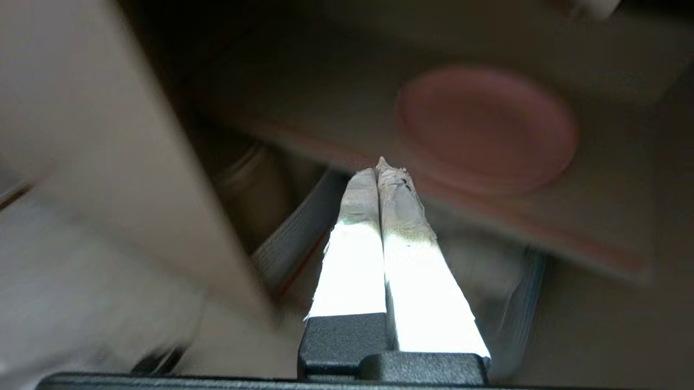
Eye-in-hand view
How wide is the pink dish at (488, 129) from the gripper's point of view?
20.2cm, roughly.
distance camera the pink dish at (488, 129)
I'd estimate 42.9cm.
